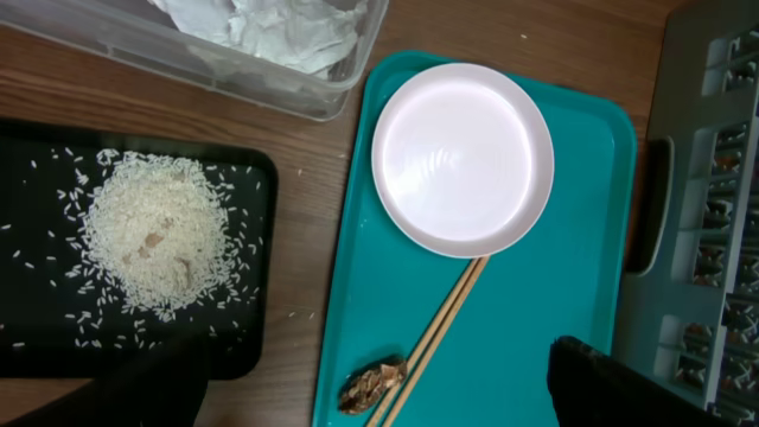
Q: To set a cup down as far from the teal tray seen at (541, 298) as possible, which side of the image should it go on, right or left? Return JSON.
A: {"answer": "left"}
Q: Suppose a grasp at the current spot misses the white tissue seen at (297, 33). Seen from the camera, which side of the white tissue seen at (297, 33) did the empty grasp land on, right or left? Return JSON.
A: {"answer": "right"}
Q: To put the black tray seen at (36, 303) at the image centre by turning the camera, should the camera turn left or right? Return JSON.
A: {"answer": "left"}
